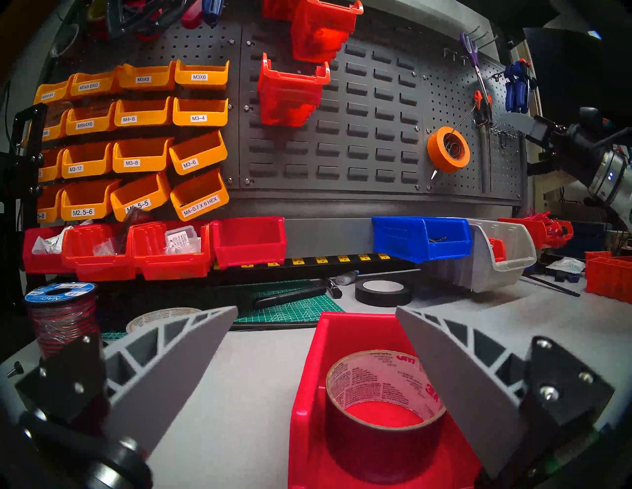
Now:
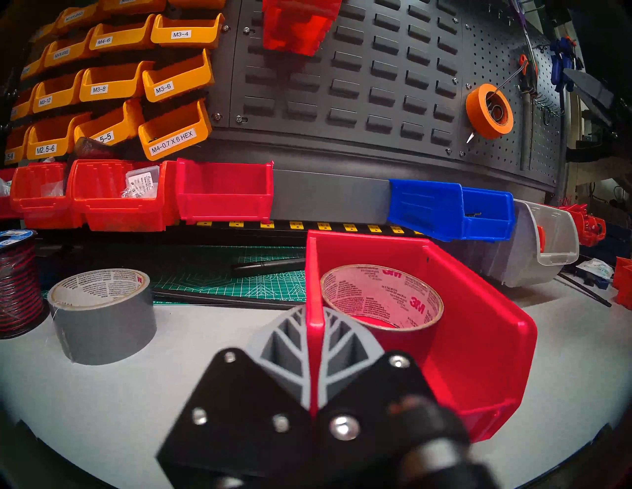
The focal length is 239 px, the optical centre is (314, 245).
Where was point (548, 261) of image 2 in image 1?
[506, 267]
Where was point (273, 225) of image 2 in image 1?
[283, 262]
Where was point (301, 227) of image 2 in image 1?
[302, 262]
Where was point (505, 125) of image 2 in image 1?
[462, 159]
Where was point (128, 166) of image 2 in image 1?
[164, 226]
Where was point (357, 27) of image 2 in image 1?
[333, 97]
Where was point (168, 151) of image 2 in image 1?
[198, 213]
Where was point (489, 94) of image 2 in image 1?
[446, 135]
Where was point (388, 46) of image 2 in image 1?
[359, 110]
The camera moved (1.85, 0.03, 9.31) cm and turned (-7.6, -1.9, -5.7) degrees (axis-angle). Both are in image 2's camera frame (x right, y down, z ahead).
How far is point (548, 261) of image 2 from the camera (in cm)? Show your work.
In image 1: (506, 267)
Lens distortion: too large to triangulate
Depth ≈ 27.6 cm
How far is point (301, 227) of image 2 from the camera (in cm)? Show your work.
In image 1: (302, 262)
Lens distortion: small
With the camera's turn undone = (302, 262) rotated by (7.6, 1.9, 5.7) degrees = (310, 229)
Disparity in x = 310 − 301 = 9 px, too small to triangulate
Depth ≈ 52.5 cm
